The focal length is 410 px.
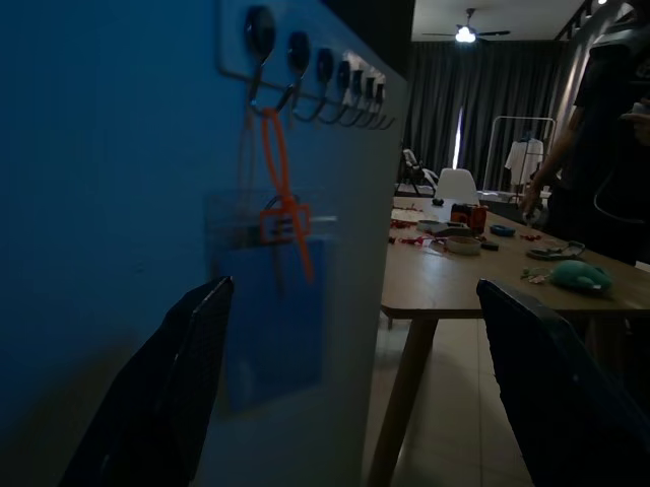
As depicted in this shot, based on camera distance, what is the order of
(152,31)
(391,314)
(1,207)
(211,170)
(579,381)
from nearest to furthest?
(579,381) → (1,207) → (152,31) → (211,170) → (391,314)

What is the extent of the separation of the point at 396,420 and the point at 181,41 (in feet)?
2.704

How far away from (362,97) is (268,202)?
7.29 inches

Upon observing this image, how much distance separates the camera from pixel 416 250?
3.147 ft

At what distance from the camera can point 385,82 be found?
1.414ft

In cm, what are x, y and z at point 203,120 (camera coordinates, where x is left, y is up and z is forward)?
(4.7, 4.8, 15.6)

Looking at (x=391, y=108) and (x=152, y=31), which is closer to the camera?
(x=152, y=31)

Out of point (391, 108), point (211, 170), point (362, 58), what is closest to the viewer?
point (211, 170)

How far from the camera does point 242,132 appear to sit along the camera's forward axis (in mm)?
181

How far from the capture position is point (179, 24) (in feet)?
0.445

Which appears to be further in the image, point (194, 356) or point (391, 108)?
point (391, 108)

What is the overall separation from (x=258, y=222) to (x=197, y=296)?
0.396 feet

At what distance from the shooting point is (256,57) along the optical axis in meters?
0.179

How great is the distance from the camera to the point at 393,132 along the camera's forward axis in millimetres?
525

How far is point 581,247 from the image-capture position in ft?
3.256

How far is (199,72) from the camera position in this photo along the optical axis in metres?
0.149

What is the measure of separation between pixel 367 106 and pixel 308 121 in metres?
0.147

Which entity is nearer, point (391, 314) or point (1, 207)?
point (1, 207)

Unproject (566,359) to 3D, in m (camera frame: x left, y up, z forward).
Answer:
(-0.042, -0.020, 0.070)

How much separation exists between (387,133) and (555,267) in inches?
21.87

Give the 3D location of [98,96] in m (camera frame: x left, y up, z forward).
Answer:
(0.063, 0.041, 0.112)

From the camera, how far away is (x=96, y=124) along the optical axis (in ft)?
0.370

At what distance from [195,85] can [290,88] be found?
0.078 metres
